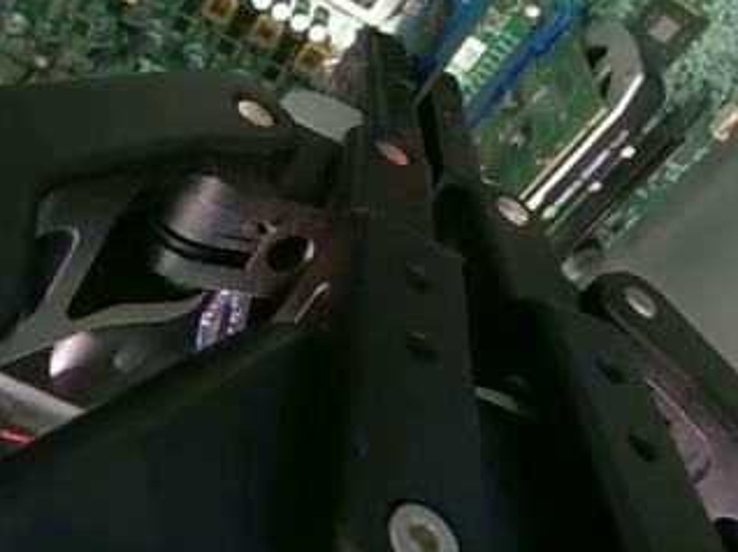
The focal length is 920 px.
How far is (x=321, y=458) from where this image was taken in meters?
0.076

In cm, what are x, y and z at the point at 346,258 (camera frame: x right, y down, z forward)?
(-0.2, -0.2, 9.8)

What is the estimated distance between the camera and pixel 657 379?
0.117m

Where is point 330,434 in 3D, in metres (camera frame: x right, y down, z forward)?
(-0.003, 0.013, 0.077)

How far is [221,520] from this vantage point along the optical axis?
0.070m

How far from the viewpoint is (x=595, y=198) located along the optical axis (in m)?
0.347

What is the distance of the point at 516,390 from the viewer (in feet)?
0.340

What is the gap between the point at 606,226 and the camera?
36.2 cm

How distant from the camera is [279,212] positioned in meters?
0.122

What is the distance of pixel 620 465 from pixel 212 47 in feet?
0.872

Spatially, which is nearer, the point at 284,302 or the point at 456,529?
the point at 456,529

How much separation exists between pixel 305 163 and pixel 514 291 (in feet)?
0.111

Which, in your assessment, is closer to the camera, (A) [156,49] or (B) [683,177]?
(A) [156,49]

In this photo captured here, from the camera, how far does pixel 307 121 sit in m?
0.133

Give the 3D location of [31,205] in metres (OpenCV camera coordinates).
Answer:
(-0.031, -0.006, 0.083)

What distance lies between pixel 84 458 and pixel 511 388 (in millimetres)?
51

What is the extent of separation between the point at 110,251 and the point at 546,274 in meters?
0.055

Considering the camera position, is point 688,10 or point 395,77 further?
point 688,10

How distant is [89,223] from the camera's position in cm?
9.9

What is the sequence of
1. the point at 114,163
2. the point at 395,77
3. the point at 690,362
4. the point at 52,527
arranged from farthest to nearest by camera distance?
the point at 395,77
the point at 690,362
the point at 114,163
the point at 52,527

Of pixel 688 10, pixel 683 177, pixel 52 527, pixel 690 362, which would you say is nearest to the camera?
pixel 52 527
